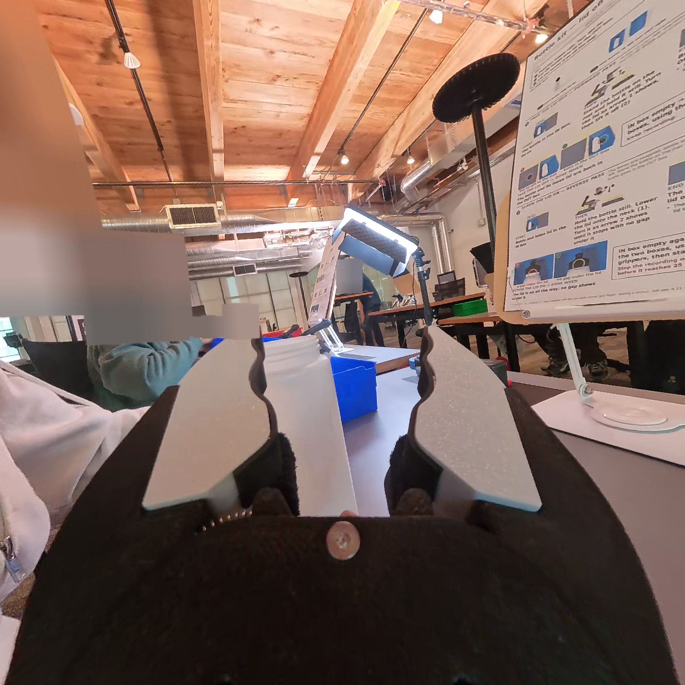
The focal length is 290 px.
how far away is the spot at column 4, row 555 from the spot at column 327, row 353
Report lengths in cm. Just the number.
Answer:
89.8
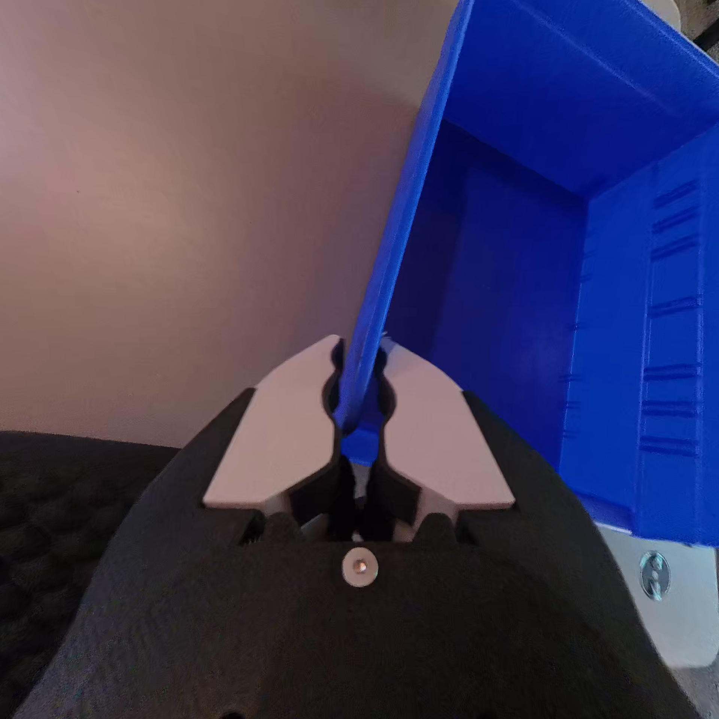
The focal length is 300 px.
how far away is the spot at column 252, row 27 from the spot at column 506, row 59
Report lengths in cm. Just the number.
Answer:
18.2
